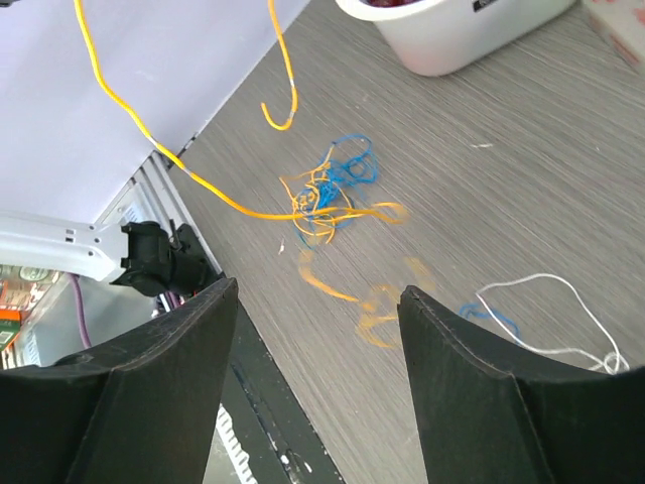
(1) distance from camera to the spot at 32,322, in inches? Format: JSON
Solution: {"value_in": 33.6}
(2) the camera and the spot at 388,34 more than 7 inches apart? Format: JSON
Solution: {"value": true}
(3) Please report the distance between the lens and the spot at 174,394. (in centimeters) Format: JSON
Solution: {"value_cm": 8.8}
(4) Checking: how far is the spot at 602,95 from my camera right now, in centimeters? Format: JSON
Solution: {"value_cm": 40.6}
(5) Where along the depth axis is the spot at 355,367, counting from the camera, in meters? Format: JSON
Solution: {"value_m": 0.465}
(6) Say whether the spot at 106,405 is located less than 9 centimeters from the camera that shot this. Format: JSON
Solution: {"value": true}
